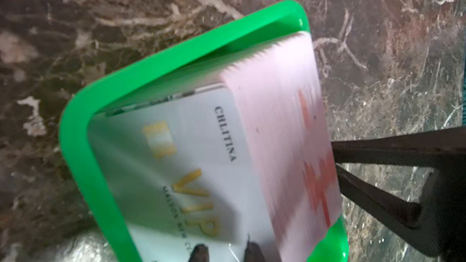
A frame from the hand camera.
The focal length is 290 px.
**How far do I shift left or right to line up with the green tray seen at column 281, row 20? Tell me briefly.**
Roughly 2.3 cm right for the green tray.

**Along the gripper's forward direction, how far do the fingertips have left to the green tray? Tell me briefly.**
4.3 cm ahead.

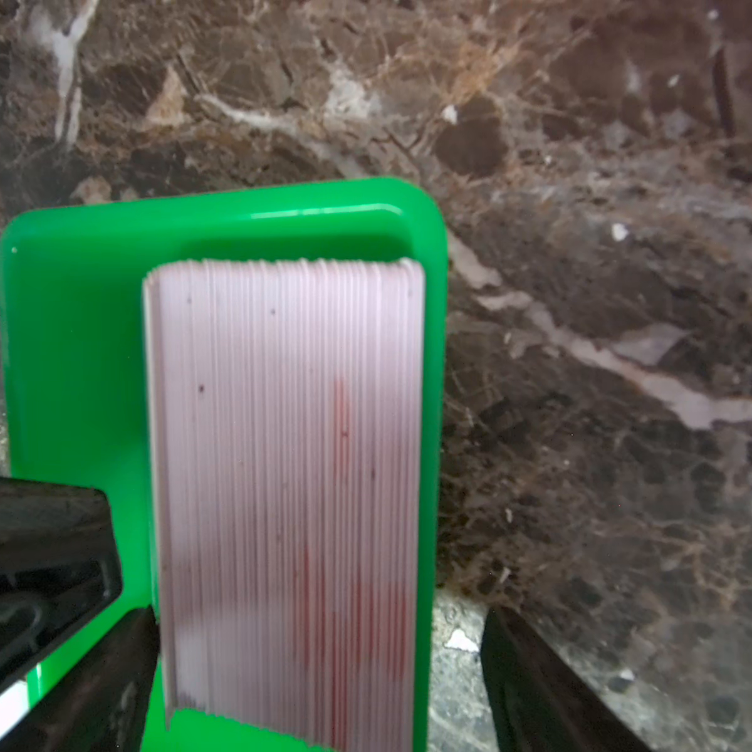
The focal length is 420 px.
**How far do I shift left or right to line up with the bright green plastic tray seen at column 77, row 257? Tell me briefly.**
Roughly 5.3 cm left for the bright green plastic tray.

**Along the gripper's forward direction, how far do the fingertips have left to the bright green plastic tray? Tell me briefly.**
3.7 cm ahead.

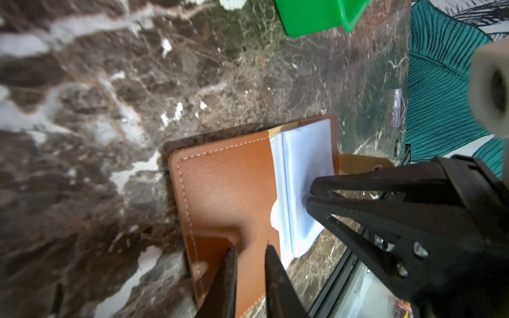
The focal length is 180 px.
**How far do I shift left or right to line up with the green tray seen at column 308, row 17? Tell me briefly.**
Roughly 3.7 cm right for the green tray.

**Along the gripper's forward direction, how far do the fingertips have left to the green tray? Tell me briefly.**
6.8 cm ahead.

